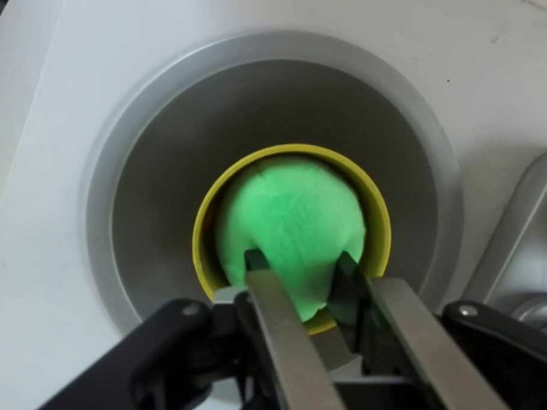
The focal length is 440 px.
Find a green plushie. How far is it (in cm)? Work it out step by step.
Location: (290, 215)
Edges: (223, 196), (339, 254)
Size in the image = sqrt((339 - 223)^2 + (254 - 196)^2) = 130 px
Physical size: about 5.0 cm
Depth = focal length * physical size / size in the image = 440 * 5.0 / 130 = 16.9 cm
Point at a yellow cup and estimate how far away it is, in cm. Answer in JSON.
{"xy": [212, 280], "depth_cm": 17.7}
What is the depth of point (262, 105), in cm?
18.0
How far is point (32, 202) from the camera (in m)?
0.184
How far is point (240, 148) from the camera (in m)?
0.183
